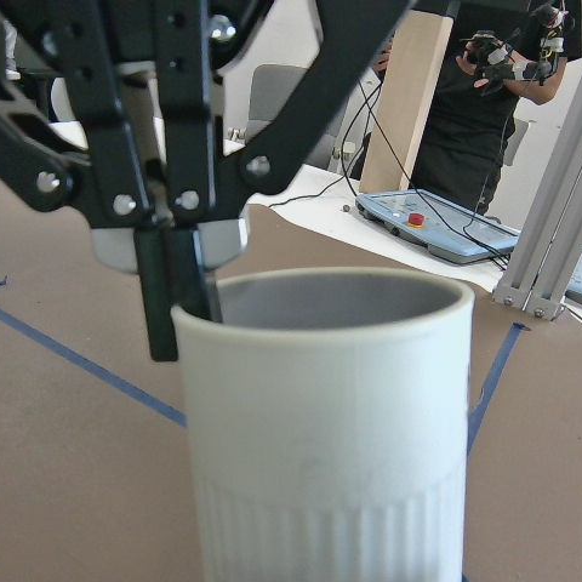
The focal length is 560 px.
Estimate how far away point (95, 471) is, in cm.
32.8
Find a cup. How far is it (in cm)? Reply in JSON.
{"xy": [326, 388], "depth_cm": 11.3}
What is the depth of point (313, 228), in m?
1.050
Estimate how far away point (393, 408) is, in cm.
11.6
